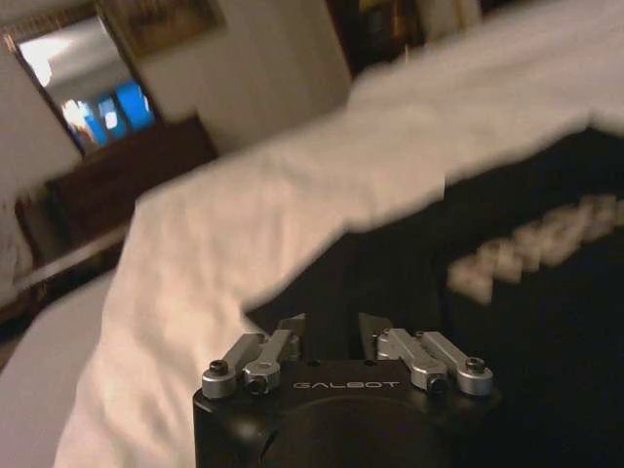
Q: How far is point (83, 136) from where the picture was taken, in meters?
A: 2.956 meters
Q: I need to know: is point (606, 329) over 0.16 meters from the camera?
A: yes
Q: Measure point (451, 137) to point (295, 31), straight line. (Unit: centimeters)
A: 322.4 centimeters
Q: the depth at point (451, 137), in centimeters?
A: 71.0 centimeters
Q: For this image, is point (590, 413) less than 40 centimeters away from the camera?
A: yes
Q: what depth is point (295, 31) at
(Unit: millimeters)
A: 3432 millimeters
